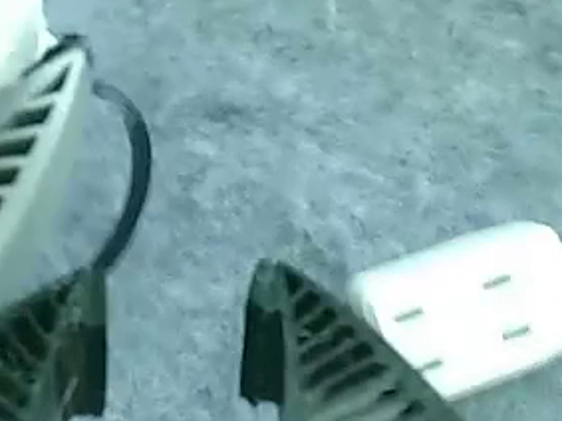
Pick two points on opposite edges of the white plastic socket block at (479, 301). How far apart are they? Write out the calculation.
True span ≈ 3.3 cm
Edges: (457, 238), (506, 378)
Span in pixels = √((506 - 457)² + (378 - 238)²) = 148 px
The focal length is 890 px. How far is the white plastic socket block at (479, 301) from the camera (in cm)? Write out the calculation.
Depth = focal length × true span / span in pixels = 890 × 3.3 / 148 = 19.8 cm
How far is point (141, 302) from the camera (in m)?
0.234
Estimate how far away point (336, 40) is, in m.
0.252
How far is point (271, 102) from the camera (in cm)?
24.8
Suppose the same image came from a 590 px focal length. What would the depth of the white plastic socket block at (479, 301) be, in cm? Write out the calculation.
Depth = focal length × true span / span in pixels = 590 × 3.3 / 148 = 13.2 cm
